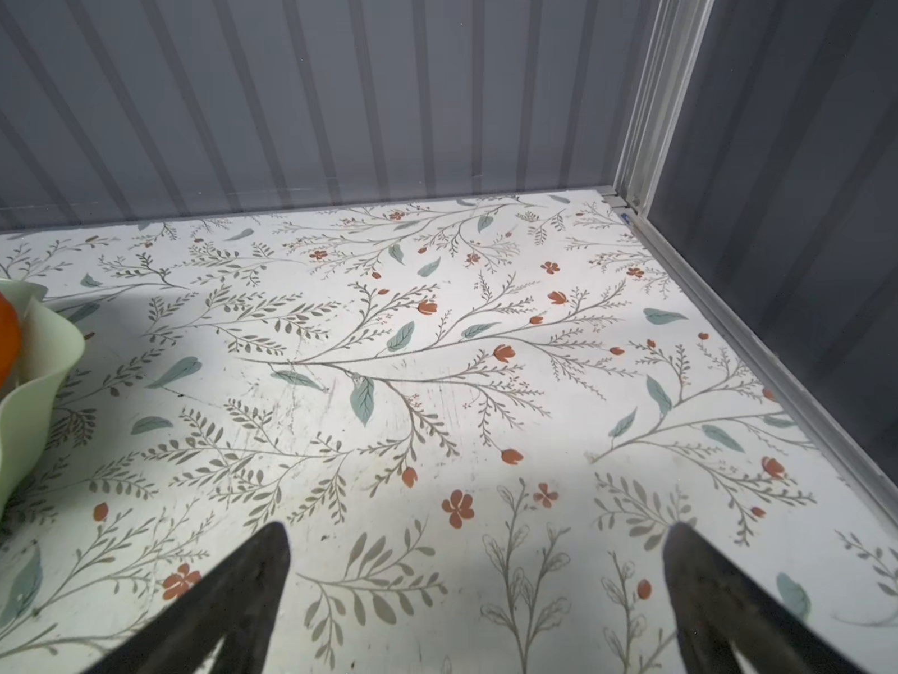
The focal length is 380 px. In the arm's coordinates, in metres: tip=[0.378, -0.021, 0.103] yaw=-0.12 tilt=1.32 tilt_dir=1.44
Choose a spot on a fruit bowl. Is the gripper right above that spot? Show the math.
Fruit bowl: at (54, 345)
Going straight down, the gripper lands at: (470, 642)
Error right in the picture: about -0.211 m
Error up in the picture: about 0.103 m
Picture right, in the arm's axes = (cos(yaw), sin(yaw)) = (cos(-0.12), sin(-0.12)) = (0.993, -0.120)
Picture up, in the arm's axes = (-sin(yaw), cos(yaw)) = (0.120, 0.993)
Move = error right * picture right + error up * picture up = -0.211 * (0.993, -0.120) + 0.103 * (0.120, 0.993) = (-0.197, 0.128) m
New position = tip + move = (0.378, -0.021) + (-0.197, 0.128) = (0.181, 0.107) m
Distance to move = sqrt((-0.197)^2 + 0.128^2) = 0.235 m
Lined up (within 0.02 m)? 0.235 >= 0.02, so no
